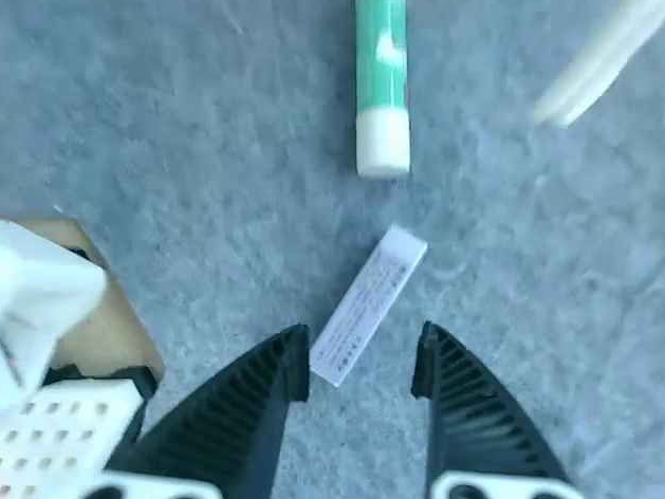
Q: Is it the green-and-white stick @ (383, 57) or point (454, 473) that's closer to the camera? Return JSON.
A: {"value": "point (454, 473)"}
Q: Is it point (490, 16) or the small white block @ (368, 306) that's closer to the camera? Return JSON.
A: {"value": "small white block @ (368, 306)"}
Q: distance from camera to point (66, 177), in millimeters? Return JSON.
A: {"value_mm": 197}
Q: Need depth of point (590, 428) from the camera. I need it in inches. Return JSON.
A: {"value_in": 6.8}
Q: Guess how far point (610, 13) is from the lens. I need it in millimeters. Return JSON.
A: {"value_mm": 192}
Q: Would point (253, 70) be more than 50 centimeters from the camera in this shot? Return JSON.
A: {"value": false}
